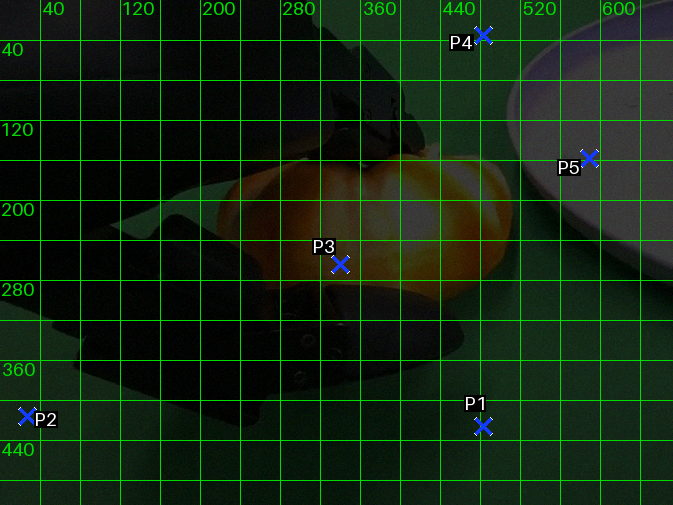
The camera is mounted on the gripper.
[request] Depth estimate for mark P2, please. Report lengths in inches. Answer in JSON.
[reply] {"value_in": 5.7}
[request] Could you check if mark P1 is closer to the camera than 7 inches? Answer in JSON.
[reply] {"value": true}
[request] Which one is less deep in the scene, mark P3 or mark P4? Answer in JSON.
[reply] {"value": "mark P3"}
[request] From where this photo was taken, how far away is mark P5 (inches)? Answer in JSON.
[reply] {"value_in": 6.6}
